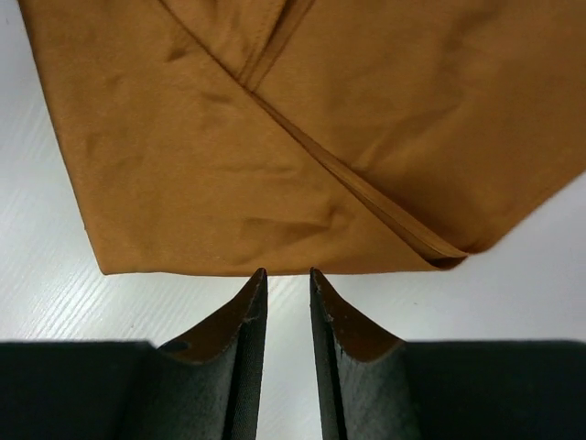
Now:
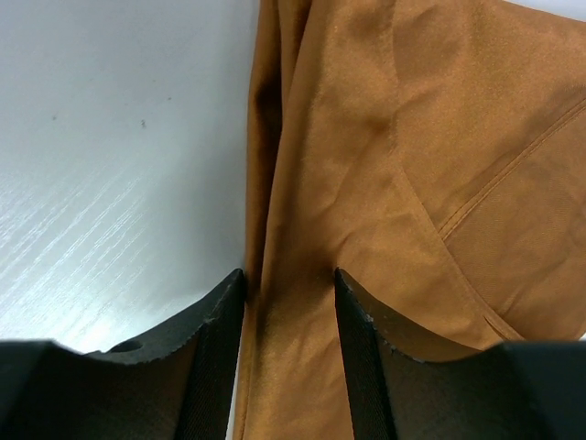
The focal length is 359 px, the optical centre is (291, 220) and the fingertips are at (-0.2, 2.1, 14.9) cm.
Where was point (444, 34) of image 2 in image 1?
out of view
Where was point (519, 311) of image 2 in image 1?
[388, 168]
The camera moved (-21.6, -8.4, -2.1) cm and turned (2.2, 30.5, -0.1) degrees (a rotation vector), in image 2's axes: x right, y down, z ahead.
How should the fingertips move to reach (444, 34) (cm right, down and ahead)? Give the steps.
Match in image 1: out of view, so can't triangulate
Estimated depth: about 14.3 cm
Right of the camera = (x - centre x) * depth / focal length = (444 - 291) * 14.3 / 359 = 6.1 cm
Down from the camera = (y - centre y) * depth / focal length = (34 - 220) * 14.3 / 359 = -7.4 cm
From the fingertips = (right, down, depth) - fingertips = (6.1, -7.4, 14.3) - (-0.2, 2.1, 14.9) = (6.3, -9.5, -0.6) cm
Would the fingertips close on that exact spot? no
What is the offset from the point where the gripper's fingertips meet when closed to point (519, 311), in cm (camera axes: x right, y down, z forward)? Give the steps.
Match in image 1: (388, 168)
Lens distortion: small
With the camera's turn undone = (388, 168) rotated by (-2.2, -30.5, 0.1) degrees = (192, 182)
Disparity in x = 192 - 519 = -327 px
Pixels from centre = 192 - 291 = -99 px
Depth = (focal length * move right - pixels from centre * move ahead) / disparity = (359 * (-21.6) - (-99) * (-2.1)) / (-327) = (-7754.4 - 207.9) / (-327) = -7962.3 / (-327) = 24.3 cm
Right of the camera: about 15.7 cm
Down from the camera: about 6.2 cm
From the fingertips = (right, down, depth) - fingertips = (15.7, 6.2, 24.3) - (-0.2, 2.1, 14.9) = (15.9, 4.1, 9.4) cm
Would the fingertips close on that exact spot? no
